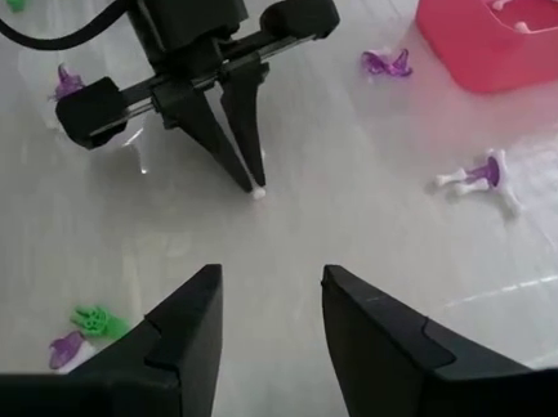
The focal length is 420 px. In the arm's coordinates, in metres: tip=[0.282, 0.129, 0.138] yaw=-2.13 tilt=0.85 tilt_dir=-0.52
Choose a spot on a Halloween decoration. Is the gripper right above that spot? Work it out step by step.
Halloween decoration: pixel (483, 178)
Going straight down, the gripper lands at: (272, 372)
Gap right in the picture ≈ 0.157 m
Gap up in the picture ≈ 0.132 m
Picture right, in the arm's axes = (cos(yaw), sin(yaw)) = (cos(-2.13), sin(-2.13)) = (-0.531, -0.848)
Picture up, in the arm's axes = (-sin(yaw), cos(yaw)) = (0.848, -0.531)
Move = gap right × picture right + gap up × picture up = 0.157 × (-0.531, -0.848) + 0.132 × (0.848, -0.531) = (0.029, -0.203) m
Target = tip + move = (0.282, 0.129) + (0.029, -0.203) = (0.311, -0.074) m
Distance to move = √(0.029² + (-0.203)²) = 0.205 m
Lined up (within 0.02 m)? 0.205 ≥ 0.02, so no
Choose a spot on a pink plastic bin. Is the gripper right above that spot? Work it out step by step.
Pink plastic bin: pixel (477, 59)
Going straight down, the gripper lands at: (272, 372)
Gap right in the picture ≈ 0.165 m
Gap up in the picture ≈ 0.223 m
Picture right, in the arm's axes = (cos(yaw), sin(yaw)) = (cos(-2.13), sin(-2.13)) = (-0.531, -0.848)
Picture up, in the arm's axes = (-sin(yaw), cos(yaw)) = (0.848, -0.531)
Move = gap right × picture right + gap up × picture up = 0.165 × (-0.531, -0.848) + 0.223 × (0.848, -0.531) = (0.101, -0.258) m
Target = tip + move = (0.282, 0.129) + (0.101, -0.258) = (0.383, -0.129) m
Distance to move = √(0.101² + (-0.258)²) = 0.277 m
Lined up (within 0.02 m)? 0.277 ≥ 0.02, so no
